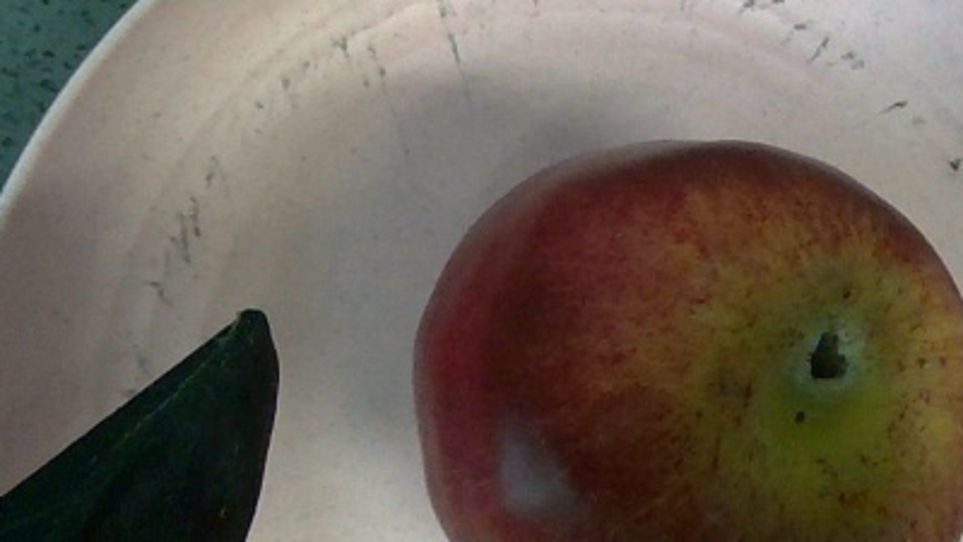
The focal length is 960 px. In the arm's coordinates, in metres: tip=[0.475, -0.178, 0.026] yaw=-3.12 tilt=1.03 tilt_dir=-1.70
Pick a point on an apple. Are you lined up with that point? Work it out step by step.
Apple: at (699, 372)
Going straight down, the gripper lands at: (627, 371)
Gap right in the picture ~ 0.008 m
Gap up in the picture ~ 0.000 m
Picture right, in the arm's axes = (cos(yaw), sin(yaw)) = (cos(-3.12), sin(-3.12)) = (-1.000, -0.022)
Picture up, in the arm's axes = (-sin(yaw), cos(yaw)) = (0.022, -1.000)
Move = gap right * picture right + gap up * picture up = 0.008 * (-1.000, -0.022) + 0.000 * (0.022, -1.000) = (-0.008, 0.000) m
Goal = tip + move = (0.475, -0.178) + (-0.008, 0.000) = (0.467, -0.178) m
Distance to move = sqrt((-0.008)**2 + 0.000**2) = 0.008 m
Lined up (within 0.02 m)? 0.008 < 0.02, so yes
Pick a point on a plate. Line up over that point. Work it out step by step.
Plate: at (463, 10)
Going straight down, the gripper lands at: (627, 371)
Gap right in the picture ~ -0.014 m
Gap up in the picture ~ 0.090 m
Picture right, in the arm's axes = (cos(yaw), sin(yaw)) = (cos(-3.12), sin(-3.12)) = (-1.000, -0.022)
Picture up, in the arm's axes = (-sin(yaw), cos(yaw)) = (0.022, -1.000)
Move = gap right * picture right + gap up * picture up = -0.014 * (-1.000, -0.022) + 0.090 * (0.022, -1.000) = (0.016, -0.090) m
Goal = tip + move = (0.475, -0.178) + (0.016, -0.090) = (0.491, -0.268) m
Distance to move = sqrt(0.016**2 + (-0.090)**2) = 0.091 m
Lined up before the move (within 0.02 m)? 0.091 >= 0.02, so no
